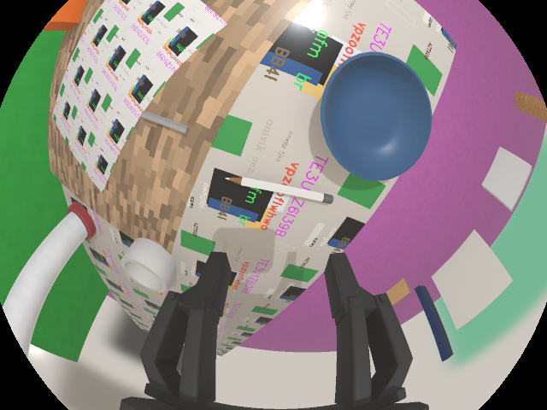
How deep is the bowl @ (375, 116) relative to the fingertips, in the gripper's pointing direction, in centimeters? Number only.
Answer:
10.2
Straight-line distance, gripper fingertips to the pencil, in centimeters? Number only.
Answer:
9.6
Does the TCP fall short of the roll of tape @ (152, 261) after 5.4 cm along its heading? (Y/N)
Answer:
Y
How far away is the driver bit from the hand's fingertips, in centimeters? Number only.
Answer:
16.8
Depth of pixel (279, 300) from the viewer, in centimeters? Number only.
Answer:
33.0
